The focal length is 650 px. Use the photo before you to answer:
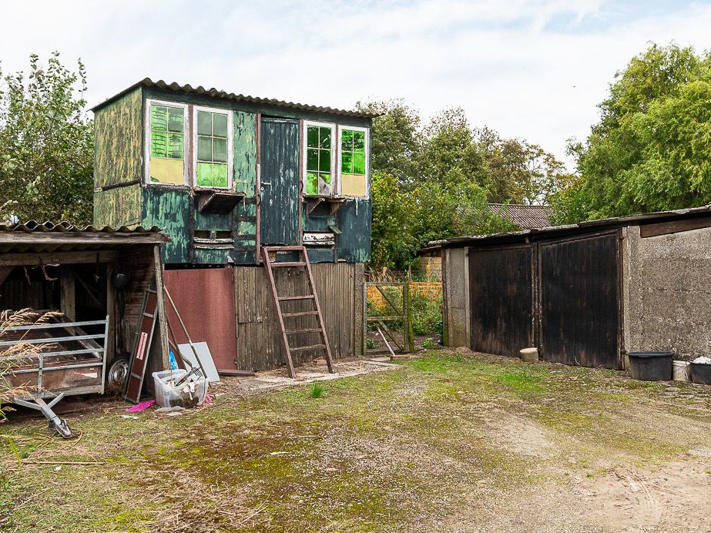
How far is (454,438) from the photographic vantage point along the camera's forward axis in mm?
7001

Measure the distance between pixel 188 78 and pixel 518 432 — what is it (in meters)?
9.92

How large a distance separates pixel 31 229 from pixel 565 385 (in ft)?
25.8

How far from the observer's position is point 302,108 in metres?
13.8

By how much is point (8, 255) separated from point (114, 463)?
401 centimetres

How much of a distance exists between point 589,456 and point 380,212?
1290cm

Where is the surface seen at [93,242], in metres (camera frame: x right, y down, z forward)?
(-3.35, -0.31, 8.59)

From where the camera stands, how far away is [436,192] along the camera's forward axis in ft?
63.0

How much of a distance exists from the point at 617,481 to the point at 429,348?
10115 millimetres

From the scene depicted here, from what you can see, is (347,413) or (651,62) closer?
(347,413)

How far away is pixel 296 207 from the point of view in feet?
45.0

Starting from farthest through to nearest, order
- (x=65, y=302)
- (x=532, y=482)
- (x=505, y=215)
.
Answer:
(x=505, y=215), (x=65, y=302), (x=532, y=482)

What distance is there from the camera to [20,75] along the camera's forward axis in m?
19.4

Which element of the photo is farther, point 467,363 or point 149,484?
point 467,363

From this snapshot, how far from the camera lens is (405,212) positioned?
1842 centimetres

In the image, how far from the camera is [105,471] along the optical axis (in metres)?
6.13

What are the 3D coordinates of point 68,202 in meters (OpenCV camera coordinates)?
(-7.76, -1.75, 18.25)

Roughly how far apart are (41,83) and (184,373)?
14096 millimetres

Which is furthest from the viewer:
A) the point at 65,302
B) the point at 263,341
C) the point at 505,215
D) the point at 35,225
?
the point at 505,215

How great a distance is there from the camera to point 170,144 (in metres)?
12.4

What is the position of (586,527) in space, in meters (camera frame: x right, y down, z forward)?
(1.61, 1.81, 4.40)

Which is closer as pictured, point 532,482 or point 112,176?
point 532,482

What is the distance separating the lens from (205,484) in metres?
5.69
